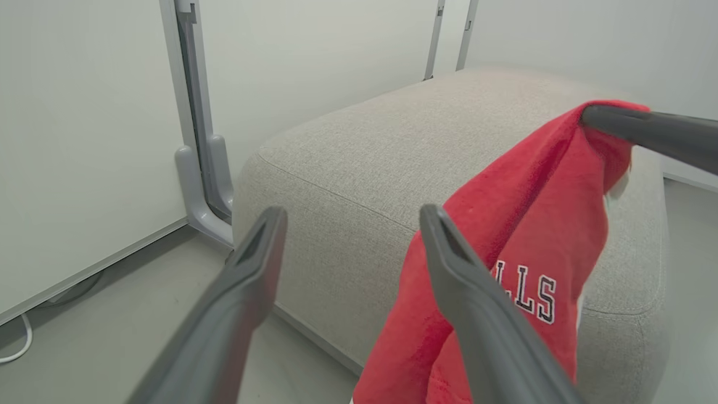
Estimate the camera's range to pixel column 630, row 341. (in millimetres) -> The depth is 296 mm.
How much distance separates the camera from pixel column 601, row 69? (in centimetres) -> Pixel column 601, row 69 sits about 112.3 cm away.
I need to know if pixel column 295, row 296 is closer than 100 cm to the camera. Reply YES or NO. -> YES
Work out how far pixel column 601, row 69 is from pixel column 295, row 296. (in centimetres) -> About 122.1 cm apart.
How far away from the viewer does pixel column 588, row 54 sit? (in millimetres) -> I'd say 1127 mm.
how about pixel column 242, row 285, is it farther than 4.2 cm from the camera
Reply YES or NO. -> YES
